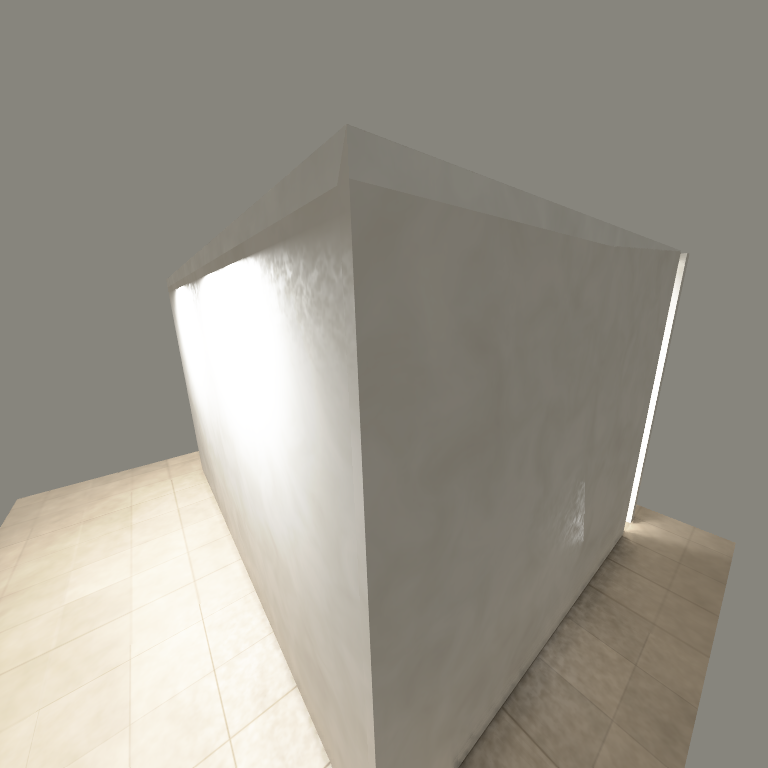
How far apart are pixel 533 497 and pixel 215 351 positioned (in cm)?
224.0

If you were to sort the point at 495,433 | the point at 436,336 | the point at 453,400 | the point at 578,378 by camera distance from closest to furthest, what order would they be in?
the point at 436,336, the point at 453,400, the point at 495,433, the point at 578,378

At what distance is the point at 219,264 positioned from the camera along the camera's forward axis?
169.3cm

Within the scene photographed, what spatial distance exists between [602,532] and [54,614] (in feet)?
15.263

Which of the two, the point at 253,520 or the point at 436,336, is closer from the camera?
the point at 436,336

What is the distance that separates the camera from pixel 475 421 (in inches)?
45.14

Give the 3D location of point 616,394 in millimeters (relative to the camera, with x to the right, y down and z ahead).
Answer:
(1643, 74, 2191)

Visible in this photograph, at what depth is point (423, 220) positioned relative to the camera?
81.8 centimetres

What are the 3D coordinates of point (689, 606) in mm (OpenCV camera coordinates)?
(2457, 1790, 2493)

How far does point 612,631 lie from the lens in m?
2.320

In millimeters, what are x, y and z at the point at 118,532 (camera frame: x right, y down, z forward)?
(-2971, 1662, 3469)

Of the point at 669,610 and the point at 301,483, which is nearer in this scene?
the point at 301,483

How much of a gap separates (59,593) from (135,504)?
1.295m

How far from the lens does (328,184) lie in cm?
73.4

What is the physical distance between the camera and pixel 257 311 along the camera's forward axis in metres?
1.319

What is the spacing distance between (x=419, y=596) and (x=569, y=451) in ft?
4.062

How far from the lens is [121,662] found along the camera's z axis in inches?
86.33

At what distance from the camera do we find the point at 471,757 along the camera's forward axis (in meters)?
1.697

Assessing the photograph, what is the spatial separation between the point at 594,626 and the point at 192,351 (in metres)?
4.304

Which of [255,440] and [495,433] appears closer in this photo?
[495,433]

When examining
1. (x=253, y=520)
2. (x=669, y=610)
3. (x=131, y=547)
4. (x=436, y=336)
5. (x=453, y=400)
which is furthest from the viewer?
(x=131, y=547)

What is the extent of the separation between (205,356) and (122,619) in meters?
2.214

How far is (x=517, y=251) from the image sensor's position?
3.646ft
